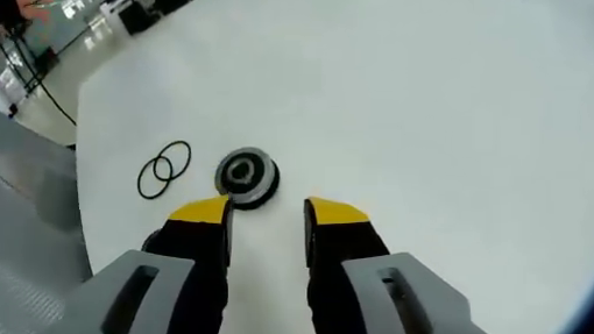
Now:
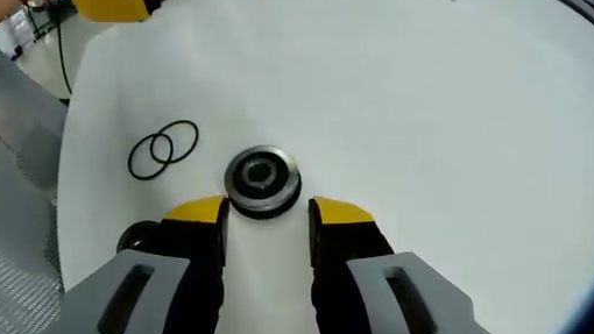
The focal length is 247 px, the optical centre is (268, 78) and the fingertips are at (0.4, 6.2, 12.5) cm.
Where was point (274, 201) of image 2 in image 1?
[256, 192]
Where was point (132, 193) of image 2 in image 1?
[145, 213]
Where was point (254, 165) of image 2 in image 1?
[236, 166]
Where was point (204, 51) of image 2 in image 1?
[184, 75]
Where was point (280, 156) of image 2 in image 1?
[256, 154]
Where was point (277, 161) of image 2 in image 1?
[254, 158]
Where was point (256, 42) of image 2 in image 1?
[228, 57]
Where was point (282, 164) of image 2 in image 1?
[258, 160]
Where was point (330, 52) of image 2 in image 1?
[295, 53]
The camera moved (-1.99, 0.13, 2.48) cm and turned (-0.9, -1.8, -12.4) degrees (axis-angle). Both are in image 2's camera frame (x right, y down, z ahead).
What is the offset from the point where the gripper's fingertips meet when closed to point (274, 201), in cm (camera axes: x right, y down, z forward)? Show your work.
Same point in image 1: (256, 192)
Lens distortion: too large to triangulate
Depth ≈ 11.5 cm
Right of the camera ≈ 0.3 cm
Down from the camera ≈ 6.3 cm
From the fingertips = (right, down, depth) − fingertips = (0.3, 6.3, 11.5) − (0.4, 6.2, 12.5) = (-0.1, 0.1, -1.0) cm
Between the fingers? yes
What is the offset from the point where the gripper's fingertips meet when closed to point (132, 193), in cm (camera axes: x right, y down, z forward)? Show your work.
Same point in image 1: (145, 213)
Lens distortion: noticeable, but triangulation still works here
Without the rotation = (145, 213) rotated by (0.9, 1.8, 12.4) degrees = (130, 178)
Disparity in y = 178 − 193 = -15 px
Pixels from centre = 178 − 78 = 100 px
Depth = (focal length × move down − pixels from centre × move ahead) ÷ disparity = (247 × 0.13 − 100 × 2.48) ÷ (-15) = (32.11 − 248) ÷ (-15) = -215.89 ÷ (-15) = 14.4 cm
Right of the camera ≈ -9.8 cm
Down from the camera ≈ 8.3 cm
From the fingertips = (right, down, depth) − fingertips = (-9.8, 8.3, 14.4) − (0.4, 6.2, 12.5) = (-10.2, 2.1, 1.9) cm
Between the fingers? no
